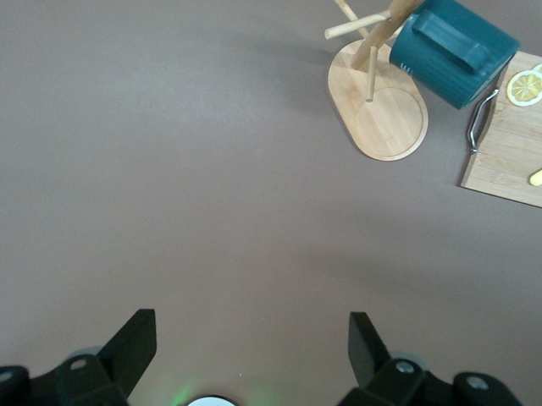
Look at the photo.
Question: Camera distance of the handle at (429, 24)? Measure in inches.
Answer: 12.3 in

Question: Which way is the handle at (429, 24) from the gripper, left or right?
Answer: Right

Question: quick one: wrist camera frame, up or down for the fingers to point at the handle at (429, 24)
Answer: Up

